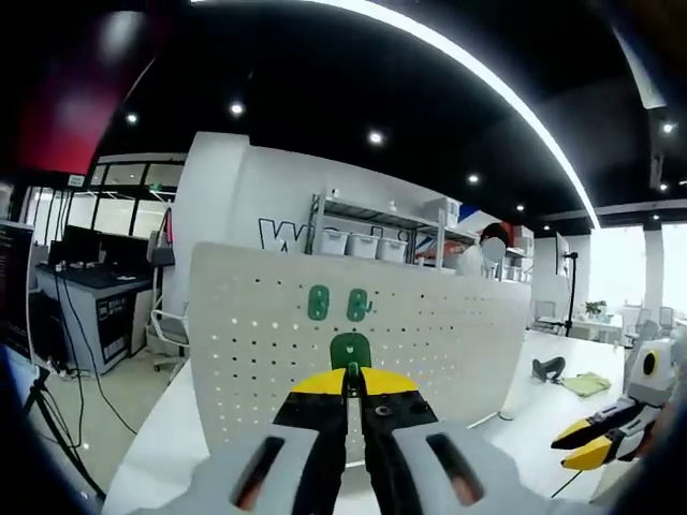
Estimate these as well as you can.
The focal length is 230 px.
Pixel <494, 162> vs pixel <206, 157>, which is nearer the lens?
Pixel <206, 157>, by the look of it.
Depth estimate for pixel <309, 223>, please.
Close to 2.72 m.
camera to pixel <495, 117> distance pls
Somewhere near 1.83 m.
